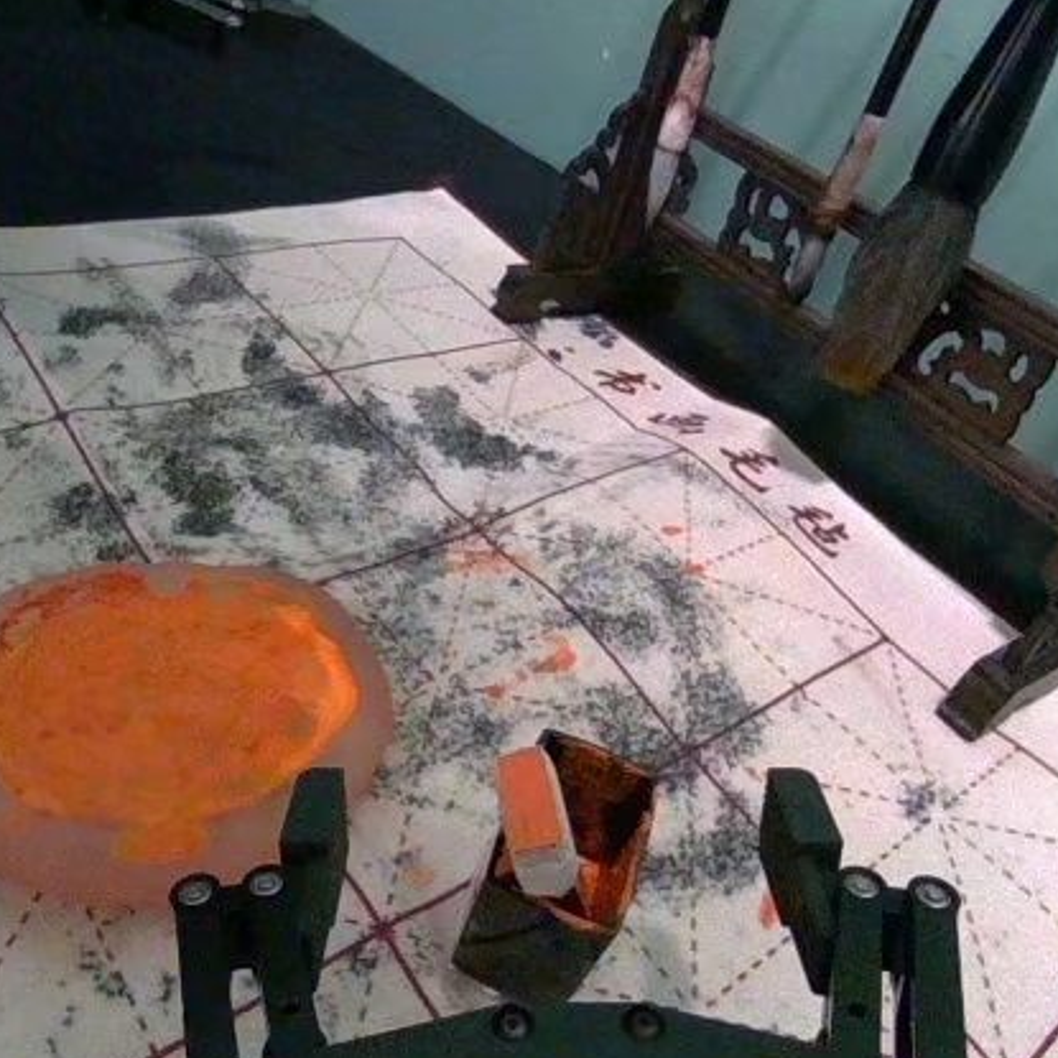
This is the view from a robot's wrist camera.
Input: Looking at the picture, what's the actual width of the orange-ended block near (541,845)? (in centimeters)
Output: 1.1 centimeters
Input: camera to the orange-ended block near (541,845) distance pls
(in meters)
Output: 0.168 meters
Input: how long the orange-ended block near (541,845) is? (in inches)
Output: 1.0 inches
